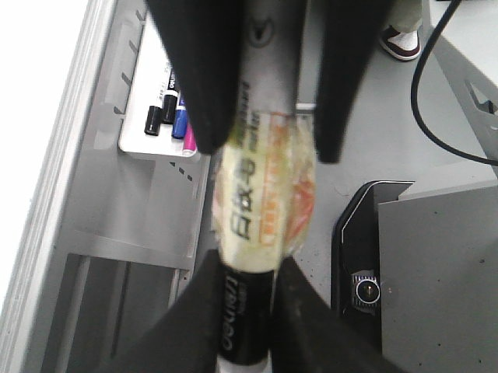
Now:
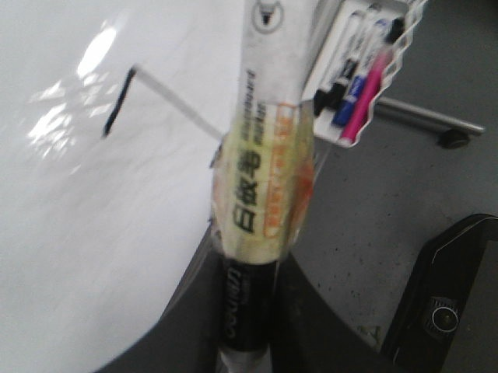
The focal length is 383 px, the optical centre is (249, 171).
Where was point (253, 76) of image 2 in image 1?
moved
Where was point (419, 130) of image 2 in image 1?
hidden
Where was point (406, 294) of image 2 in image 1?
[333, 279]
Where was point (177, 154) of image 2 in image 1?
out of view
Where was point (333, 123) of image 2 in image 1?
[173, 138]
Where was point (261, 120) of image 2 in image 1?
moved
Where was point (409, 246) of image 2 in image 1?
[322, 234]
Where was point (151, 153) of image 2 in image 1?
out of view
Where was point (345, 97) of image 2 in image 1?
[177, 109]
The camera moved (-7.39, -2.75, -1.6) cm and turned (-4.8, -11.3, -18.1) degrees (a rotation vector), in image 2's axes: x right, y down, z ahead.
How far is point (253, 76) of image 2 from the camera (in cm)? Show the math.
In image 1: it moved, so can't triangulate
Estimated depth: about 8.2 cm
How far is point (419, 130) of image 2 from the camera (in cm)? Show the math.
In image 1: hidden, so can't triangulate
Estimated depth: about 107.7 cm
